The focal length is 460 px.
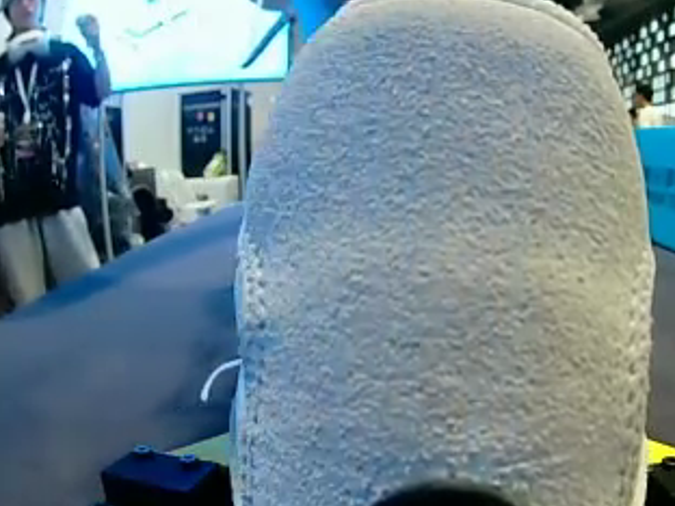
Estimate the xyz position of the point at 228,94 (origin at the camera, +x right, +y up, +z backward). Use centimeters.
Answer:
(-113.4, 155.5, -426.4)

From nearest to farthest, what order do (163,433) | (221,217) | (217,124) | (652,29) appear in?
(163,433) → (221,217) → (217,124) → (652,29)

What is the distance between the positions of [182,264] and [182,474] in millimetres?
402

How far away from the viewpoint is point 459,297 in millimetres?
51

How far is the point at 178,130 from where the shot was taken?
432.2 centimetres

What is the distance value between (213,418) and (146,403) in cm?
4.0

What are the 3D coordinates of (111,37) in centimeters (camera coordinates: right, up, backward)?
(-101.9, 90.3, -163.7)

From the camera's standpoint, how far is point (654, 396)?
160 mm

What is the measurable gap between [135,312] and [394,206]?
314 mm

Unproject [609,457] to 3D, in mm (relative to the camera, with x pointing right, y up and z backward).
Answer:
(33, -27, -46)

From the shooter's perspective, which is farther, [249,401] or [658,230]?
[658,230]

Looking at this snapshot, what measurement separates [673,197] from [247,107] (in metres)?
4.354

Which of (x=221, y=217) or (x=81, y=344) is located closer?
(x=81, y=344)

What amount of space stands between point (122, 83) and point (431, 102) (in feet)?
6.646

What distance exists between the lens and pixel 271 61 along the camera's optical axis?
1.836m

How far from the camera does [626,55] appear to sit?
566.1cm

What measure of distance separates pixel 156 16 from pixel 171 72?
0.891 feet

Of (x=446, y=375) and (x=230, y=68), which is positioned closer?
(x=446, y=375)

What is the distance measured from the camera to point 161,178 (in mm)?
4018

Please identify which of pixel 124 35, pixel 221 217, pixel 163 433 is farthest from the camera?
pixel 124 35

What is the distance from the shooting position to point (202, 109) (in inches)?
169.68

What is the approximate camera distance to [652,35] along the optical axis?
5.139 metres

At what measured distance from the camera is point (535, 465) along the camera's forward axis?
1.81 inches
